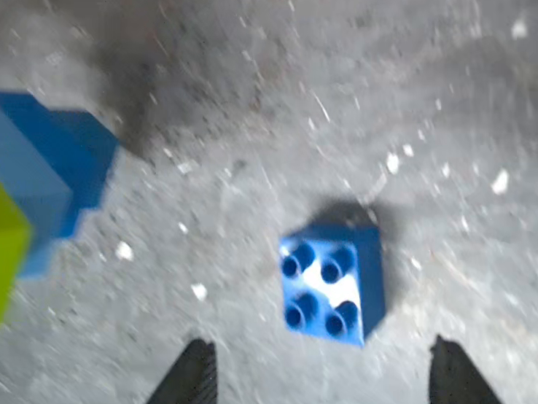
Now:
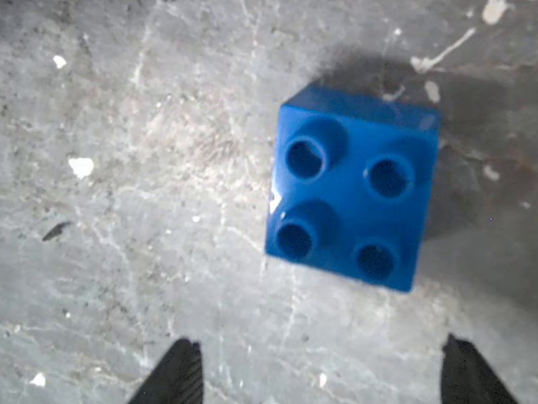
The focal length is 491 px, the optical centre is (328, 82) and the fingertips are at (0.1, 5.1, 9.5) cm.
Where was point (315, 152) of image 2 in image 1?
[294, 262]
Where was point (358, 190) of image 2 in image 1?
[318, 282]
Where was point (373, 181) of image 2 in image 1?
[322, 275]
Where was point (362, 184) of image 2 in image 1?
[318, 278]
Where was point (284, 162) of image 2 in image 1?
[282, 269]
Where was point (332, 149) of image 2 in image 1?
[302, 258]
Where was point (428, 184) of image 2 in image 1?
[352, 272]
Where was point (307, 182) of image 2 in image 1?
[293, 281]
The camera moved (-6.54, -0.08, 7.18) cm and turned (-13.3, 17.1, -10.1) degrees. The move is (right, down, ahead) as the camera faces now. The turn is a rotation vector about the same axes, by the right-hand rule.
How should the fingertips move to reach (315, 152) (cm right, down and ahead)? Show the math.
Same point in image 1: (294, 262)
Lens distortion: small
Corrected for the turn = (294, 262) rotated by (13.3, -17.1, 10.1) degrees = (123, 127)
Disparity in x = 123 − 315 = -192 px
Pixels from centre = 123 − 328 = -205 px
Depth = (focal length × move right − pixels from centre × move ahead) / disparity = (491 × (-6.54) − (-205) × 7.18) / (-192) = (-3211.14 − (-1471.9)) / (-192) = -1739.24 / (-192) = 9.1 cm
Right of the camera = (x − centre x) × depth / focal length = (315 − 328) × 9.1 / 491 = -0.2 cm
Down from the camera = (y − centre y) × depth / focal length = (152 − 82) × 9.1 / 491 = 1.3 cm
Offset = (right, down, depth) − fingertips = (-0.2, 1.3, 9.1) − (0.1, 5.1, 9.5) = (-0.3, -3.8, -0.4) cm
If I closed now, would that point be between the fingertips? no
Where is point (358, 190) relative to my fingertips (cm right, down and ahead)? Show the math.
Same point in image 1: (318, 282)
Lens distortion: small
Corrected for the turn = (318, 282) rotated by (13.3, -17.1, 10.1) degrees = (146, 149)
Disparity in x = 146 − 358 = -212 px
Pixels from centre = 146 − 328 = -182 px
Depth = (focal length × move right − pixels from centre × move ahead) / disparity = (491 × (-6.54) − (-182) × 7.18) / (-212) = (-3211.14 − (-1306.76)) / (-212) = -1904.38 / (-212) = 9.0 cm
Right of the camera ≈ 0.5 cm
Down from the camera ≈ 1.8 cm
Offset = (right, down, depth) − fingertips = (0.5, 1.8, 9.0) − (0.1, 5.1, 9.5) = (0.4, -3.3, -0.5) cm
If I closed now, would that point be between the fingertips? no
